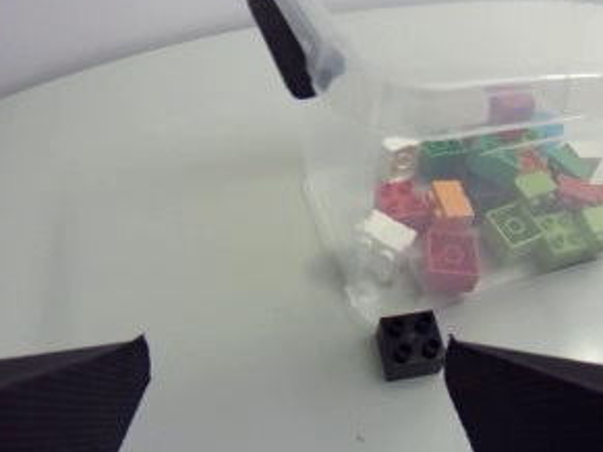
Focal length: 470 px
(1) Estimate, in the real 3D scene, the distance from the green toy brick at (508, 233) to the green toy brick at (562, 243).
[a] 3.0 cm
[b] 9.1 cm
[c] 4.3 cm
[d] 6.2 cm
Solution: d
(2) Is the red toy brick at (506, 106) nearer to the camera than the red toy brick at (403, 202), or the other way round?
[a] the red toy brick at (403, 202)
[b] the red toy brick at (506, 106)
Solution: b
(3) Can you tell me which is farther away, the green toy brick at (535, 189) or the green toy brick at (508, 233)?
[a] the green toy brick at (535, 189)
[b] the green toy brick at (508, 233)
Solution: b
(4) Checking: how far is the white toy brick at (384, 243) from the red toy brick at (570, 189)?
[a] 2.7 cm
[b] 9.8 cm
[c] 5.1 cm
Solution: b
